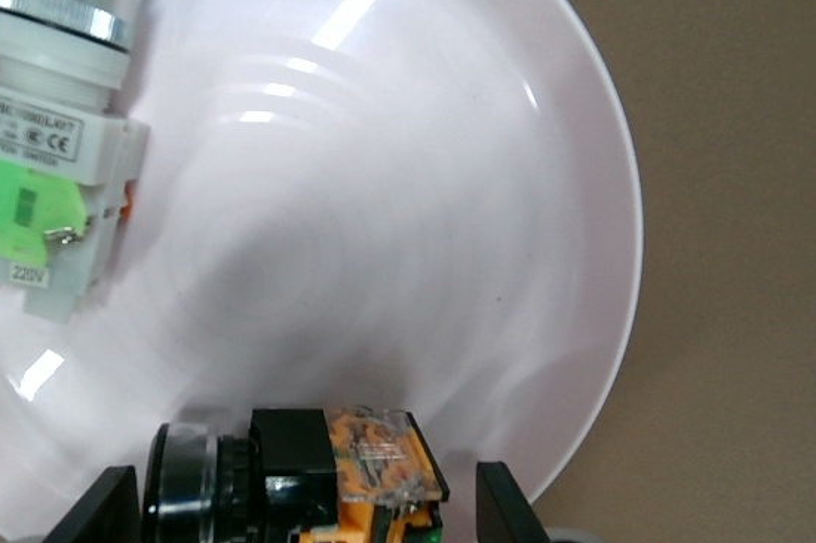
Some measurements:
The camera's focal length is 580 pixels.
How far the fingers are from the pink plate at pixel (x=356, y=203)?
approx. 3.1 inches
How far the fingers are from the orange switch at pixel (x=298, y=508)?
approx. 1.5 inches
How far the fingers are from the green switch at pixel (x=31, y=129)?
approx. 4.4 inches
